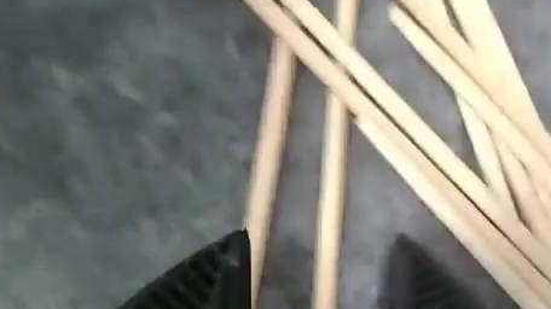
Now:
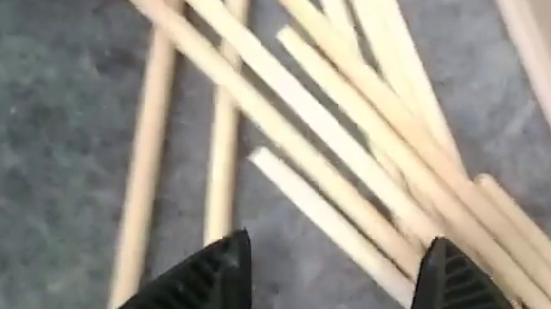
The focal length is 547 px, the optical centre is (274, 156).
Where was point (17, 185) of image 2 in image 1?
[170, 141]
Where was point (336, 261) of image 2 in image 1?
[434, 212]
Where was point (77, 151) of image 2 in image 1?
[218, 114]
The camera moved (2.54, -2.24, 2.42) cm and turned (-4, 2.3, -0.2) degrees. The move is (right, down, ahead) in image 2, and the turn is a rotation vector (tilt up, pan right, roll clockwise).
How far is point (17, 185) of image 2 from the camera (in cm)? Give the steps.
Same point in image 1: (170, 141)
Lens distortion: small
Without the rotation = (170, 141) rotated by (4, -2.3, 0.2) degrees = (147, 102)
Parallax in x = 147 - 17 = 130 px
Pixels from centre = 147 - 274 = -127 px
Depth = (focal length × move right - pixels from centre × move ahead) / parallax = (547 × 2.54 - (-127) × 2.42) / 130 = (1389.38 - (-307.34)) / 130 = 1696.72 / 130 = 13.1 cm
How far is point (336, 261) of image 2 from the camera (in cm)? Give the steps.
Same point in image 1: (434, 212)
Lens distortion: small
Without the rotation = (434, 212) rotated by (4, -2.3, 0.2) degrees = (410, 174)
Parallax in y = 174 - 261 = -87 px
Pixels from centre = 174 - 156 = 18 px
Depth = (focal length × move down - pixels from centre × move ahead) / parallax = (547 × (-2.24) - 18 × 2.42) / (-87) = (-1225.28 - 43.56) / (-87) = -1268.84 / (-87) = 14.6 cm
